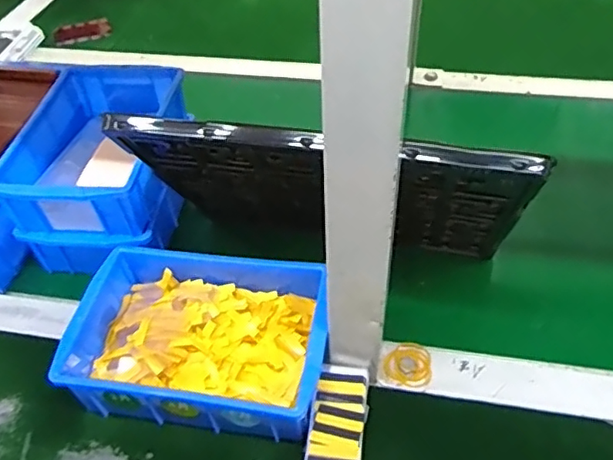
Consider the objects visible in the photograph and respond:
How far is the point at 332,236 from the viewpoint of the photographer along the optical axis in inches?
13.66

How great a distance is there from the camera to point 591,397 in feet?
1.47

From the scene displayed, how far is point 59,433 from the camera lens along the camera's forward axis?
1.504 ft

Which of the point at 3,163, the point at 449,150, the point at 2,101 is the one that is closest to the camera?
the point at 449,150

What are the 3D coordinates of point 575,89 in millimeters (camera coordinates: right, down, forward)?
(342, -178, 729)

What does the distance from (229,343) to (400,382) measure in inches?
5.59

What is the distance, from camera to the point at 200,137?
1.281 feet

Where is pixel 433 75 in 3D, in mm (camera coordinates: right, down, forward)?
(171, -207, 770)

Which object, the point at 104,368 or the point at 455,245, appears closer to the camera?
the point at 104,368

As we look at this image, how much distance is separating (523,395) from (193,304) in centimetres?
27.8

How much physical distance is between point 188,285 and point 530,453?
0.999 feet

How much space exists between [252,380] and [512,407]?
0.669ft

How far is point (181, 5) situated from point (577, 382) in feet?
2.81

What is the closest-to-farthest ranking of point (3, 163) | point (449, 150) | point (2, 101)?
point (449, 150), point (3, 163), point (2, 101)

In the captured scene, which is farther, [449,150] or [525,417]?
[525,417]

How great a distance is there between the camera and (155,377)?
17.46 inches

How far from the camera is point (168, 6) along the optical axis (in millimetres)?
997

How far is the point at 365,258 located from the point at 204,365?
173mm

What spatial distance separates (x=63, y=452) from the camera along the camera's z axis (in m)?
0.45

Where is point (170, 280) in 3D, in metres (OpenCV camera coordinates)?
(-0.120, 0.045, 0.506)

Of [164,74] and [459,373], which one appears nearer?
[459,373]

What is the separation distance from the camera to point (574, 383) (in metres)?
0.46

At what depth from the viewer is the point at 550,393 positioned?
1.488ft
